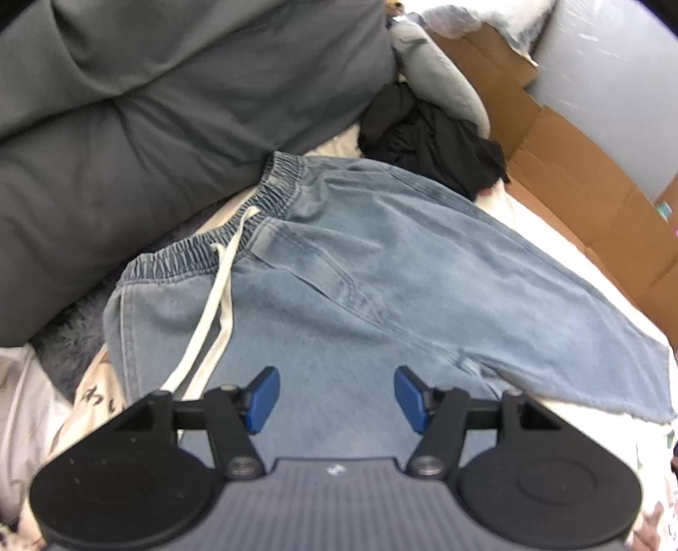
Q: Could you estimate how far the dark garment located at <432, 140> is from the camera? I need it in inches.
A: 16.9 in
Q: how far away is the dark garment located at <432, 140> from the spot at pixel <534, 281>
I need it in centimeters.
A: 26.5 cm
